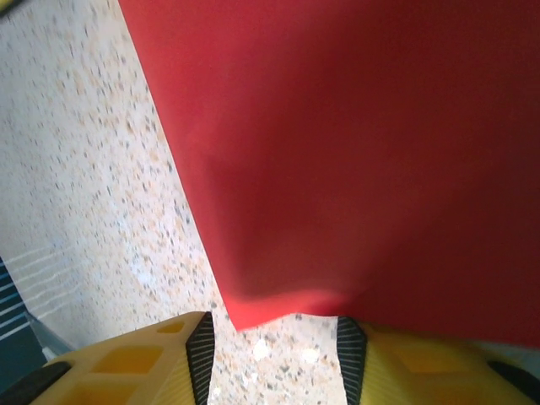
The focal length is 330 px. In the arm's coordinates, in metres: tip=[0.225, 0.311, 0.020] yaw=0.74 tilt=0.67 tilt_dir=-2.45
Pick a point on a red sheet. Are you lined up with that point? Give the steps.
Red sheet: at (353, 138)
Spot straight below the gripper: (294, 310)
Offset right in the picture ≈ 0.017 m
Offset up in the picture ≈ 0.055 m
Picture right, in the arm's axes = (cos(yaw), sin(yaw)) = (cos(0.74), sin(0.74)) = (0.738, 0.674)
Picture up, in the arm's axes = (-sin(yaw), cos(yaw)) = (-0.674, 0.738)
Move = offset right × picture right + offset up × picture up = 0.017 × (0.738, 0.674) + 0.055 × (-0.674, 0.738) = (-0.025, 0.052) m
Goal = tip + move = (0.225, 0.311) + (-0.025, 0.052) = (0.200, 0.363) m
Distance to move = √((-0.025)² + 0.052²) = 0.058 m
Lined up (within 0.02 m)? 0.058 ≥ 0.02, so no
